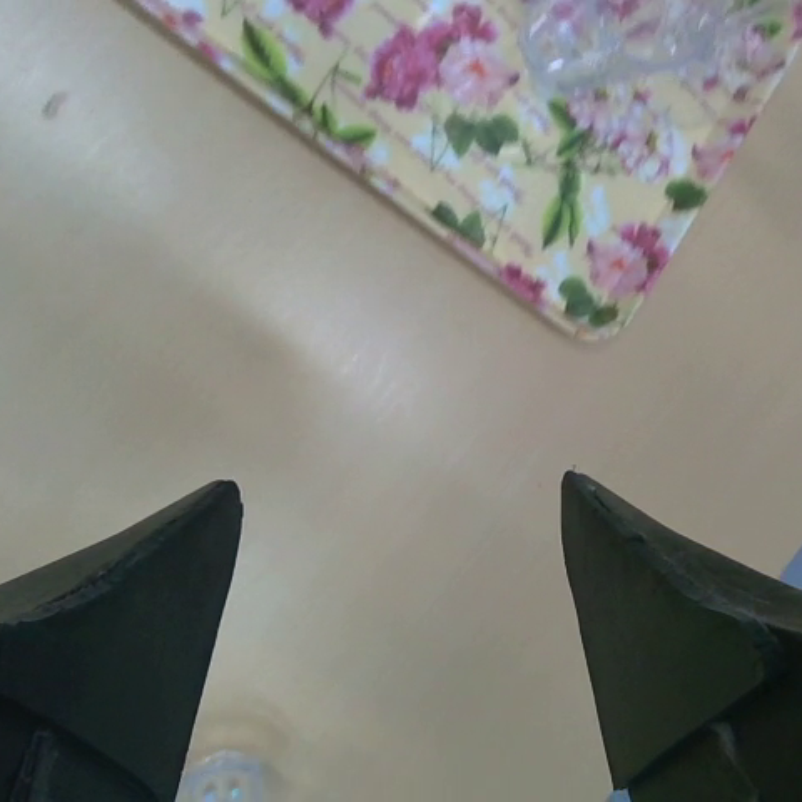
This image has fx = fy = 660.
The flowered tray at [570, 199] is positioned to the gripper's right.
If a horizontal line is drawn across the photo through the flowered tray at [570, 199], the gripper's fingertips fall below it.
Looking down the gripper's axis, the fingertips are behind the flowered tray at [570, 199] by 20.6 cm.
